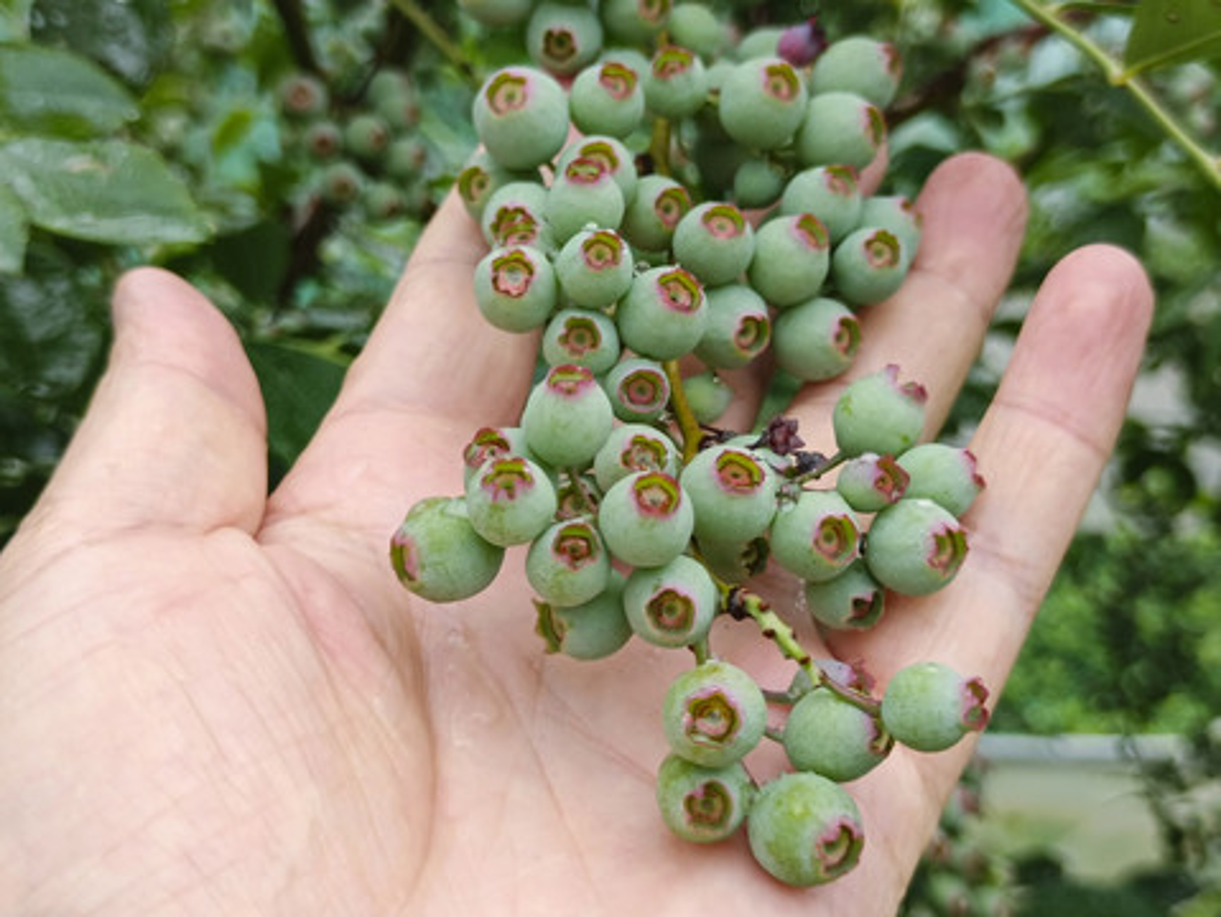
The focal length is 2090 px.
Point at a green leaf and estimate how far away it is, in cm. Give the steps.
Position in the image: (294, 396)
Edges: (291, 347), (291, 464)
Size in the image = 464 - 347 = 117 px
Physical size ≈ 1.8 cm
Distance = focal length × physical size / size in the image = 2090 × 1.8 / 117 = 32.2 cm
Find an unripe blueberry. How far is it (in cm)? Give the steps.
Position in the image: (804, 829)
Edges: (755, 798), (857, 859)
Size in the image = √((857 - 755)² + (859 - 798)²) = 119 px
Physical size ≈ 1.4 cm
Distance = focal length × physical size / size in the image = 2090 × 1.4 / 119 = 24.6 cm
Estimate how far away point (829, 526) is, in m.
0.25
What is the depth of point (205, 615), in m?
0.26
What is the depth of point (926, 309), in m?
0.32
